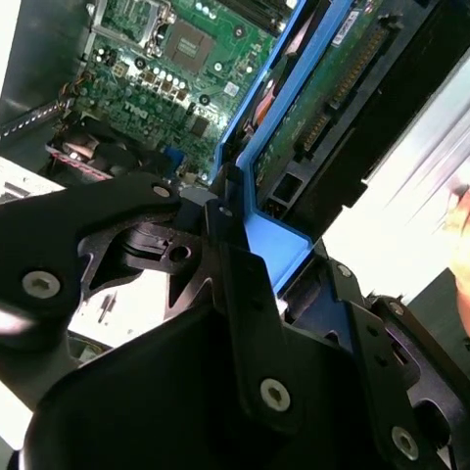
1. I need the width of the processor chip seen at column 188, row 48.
Approximately 4.0 cm
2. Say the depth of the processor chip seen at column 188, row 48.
Approximately 38.5 cm
